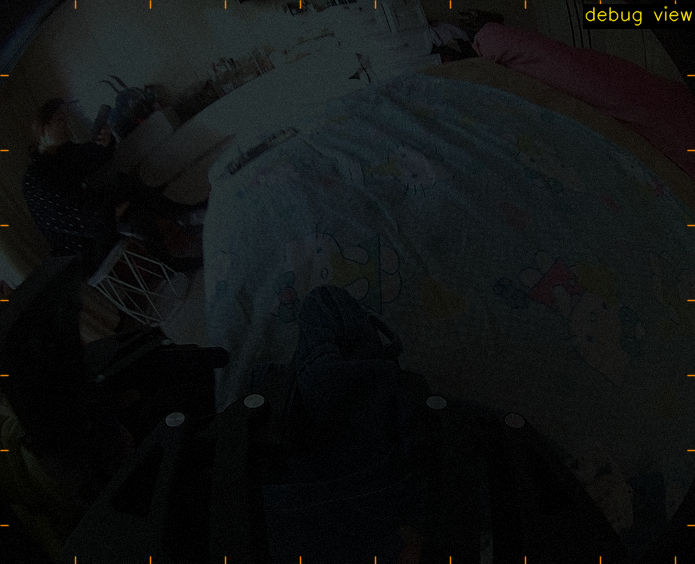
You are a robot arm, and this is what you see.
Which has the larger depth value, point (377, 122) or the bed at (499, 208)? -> Point (377, 122), by depth.
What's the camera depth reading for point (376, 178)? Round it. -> 29 centimetres, roughly.
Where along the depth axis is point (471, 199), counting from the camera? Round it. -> It's about 22 centimetres away.
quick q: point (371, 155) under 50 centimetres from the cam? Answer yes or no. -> yes
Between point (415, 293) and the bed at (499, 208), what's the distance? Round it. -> About 12 centimetres, straight-line.
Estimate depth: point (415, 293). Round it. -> Close to 19 centimetres.
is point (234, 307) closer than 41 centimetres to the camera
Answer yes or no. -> yes
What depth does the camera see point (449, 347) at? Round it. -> About 16 centimetres.
